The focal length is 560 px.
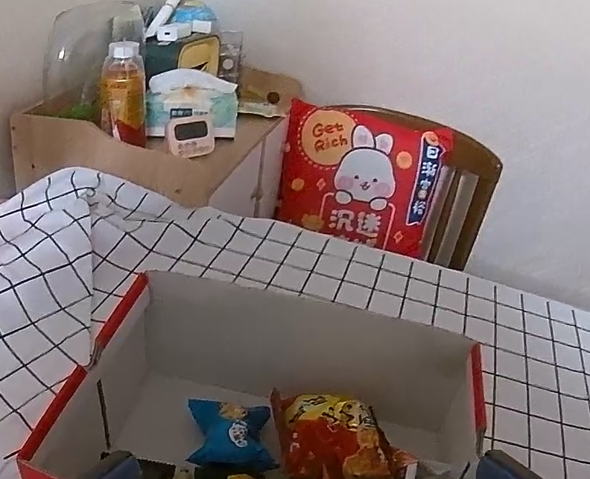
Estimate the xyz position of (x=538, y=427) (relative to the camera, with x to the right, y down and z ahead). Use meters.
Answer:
(0.236, 0.175, 0.478)

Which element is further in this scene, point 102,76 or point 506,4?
point 506,4

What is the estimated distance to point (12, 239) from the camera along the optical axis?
59.1 centimetres

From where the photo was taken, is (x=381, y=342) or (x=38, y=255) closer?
(x=381, y=342)

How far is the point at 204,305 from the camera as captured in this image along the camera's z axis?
1.454ft

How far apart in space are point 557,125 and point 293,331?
0.976 m

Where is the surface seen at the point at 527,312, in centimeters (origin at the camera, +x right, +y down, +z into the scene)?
(28.9, 8.4, 64.7)

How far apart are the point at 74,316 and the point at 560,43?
108.3 cm

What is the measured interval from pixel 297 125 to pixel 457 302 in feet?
2.053

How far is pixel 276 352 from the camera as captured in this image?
1.478 ft

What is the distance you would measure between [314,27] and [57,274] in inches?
33.86

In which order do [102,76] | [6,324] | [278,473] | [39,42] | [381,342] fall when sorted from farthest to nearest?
[39,42] → [102,76] → [6,324] → [381,342] → [278,473]

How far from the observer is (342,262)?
0.685 meters

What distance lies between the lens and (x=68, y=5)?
0.836 meters

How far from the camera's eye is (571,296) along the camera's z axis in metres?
1.309

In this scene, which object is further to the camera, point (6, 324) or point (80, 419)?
point (6, 324)

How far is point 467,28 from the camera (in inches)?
43.51

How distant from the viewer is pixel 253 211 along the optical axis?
3.487 feet

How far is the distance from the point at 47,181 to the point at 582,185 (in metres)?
1.118

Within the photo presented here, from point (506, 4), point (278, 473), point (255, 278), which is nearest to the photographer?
point (278, 473)

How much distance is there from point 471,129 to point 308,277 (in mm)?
736

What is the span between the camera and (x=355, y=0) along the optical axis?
1.139 m

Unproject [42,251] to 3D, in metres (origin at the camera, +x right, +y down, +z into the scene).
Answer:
(-0.277, 0.006, 0.571)
